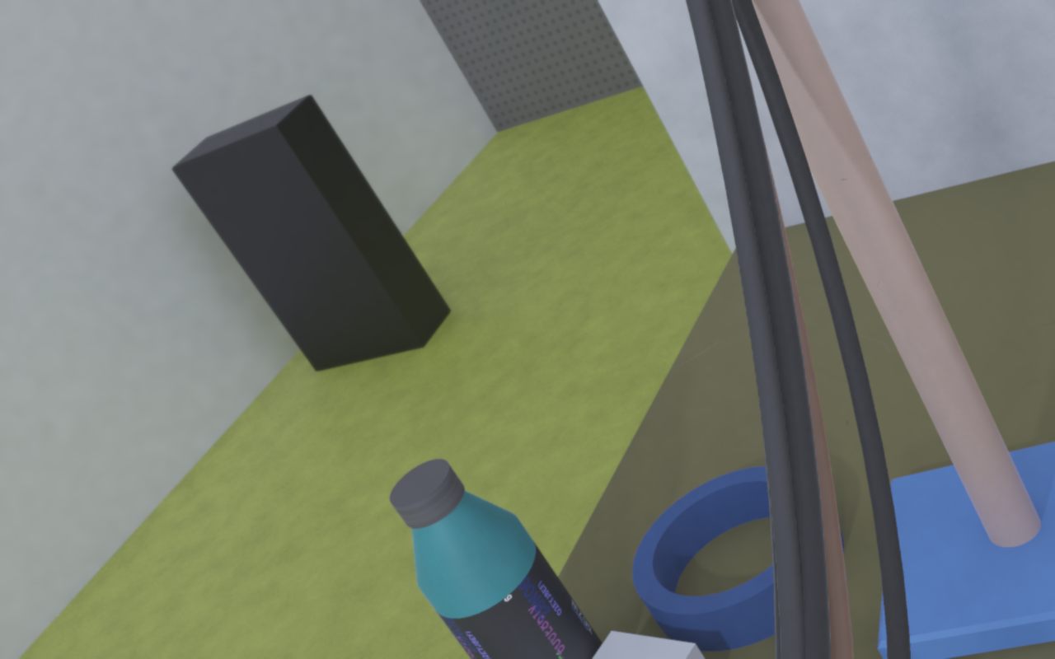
* **point (941, 380) depth from viewpoint:** 508 mm
* **the bottle near (487, 572) z distance from camera:** 569 mm
* **point (1052, 586) distance to camera:** 516 mm
* **point (35, 10) distance to camera:** 3023 mm
* **depth to point (596, 555):** 714 mm
